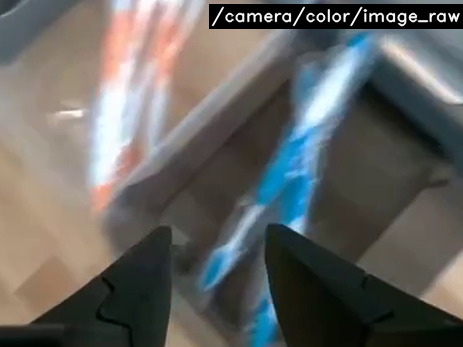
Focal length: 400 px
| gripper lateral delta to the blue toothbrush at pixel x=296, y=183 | 2.2 in to the right |
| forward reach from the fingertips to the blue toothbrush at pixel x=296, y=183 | 4.9 in |
